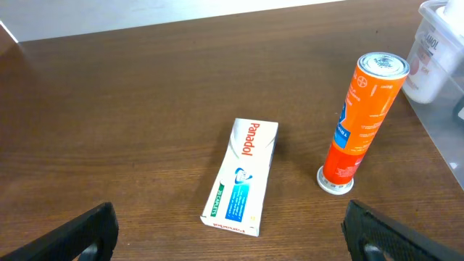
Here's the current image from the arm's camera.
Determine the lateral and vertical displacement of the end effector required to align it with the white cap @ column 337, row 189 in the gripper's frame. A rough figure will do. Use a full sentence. In gripper coordinates, pointing the fingers straight at the white cap @ column 337, row 189 calls for a shift of 0.10 meters to the right and 0.08 meters down.
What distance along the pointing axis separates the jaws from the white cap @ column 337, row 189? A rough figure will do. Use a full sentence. Moving straight along its axis, the tool tip reaches the level of the white cap @ column 337, row 189 after 0.11 meters.
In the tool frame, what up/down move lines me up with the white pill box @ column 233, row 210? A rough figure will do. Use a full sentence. The up/down move of the end effector in its own frame that lines it up with the white pill box @ column 233, row 210 is 0.08 meters down.
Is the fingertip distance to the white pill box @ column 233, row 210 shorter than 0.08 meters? no
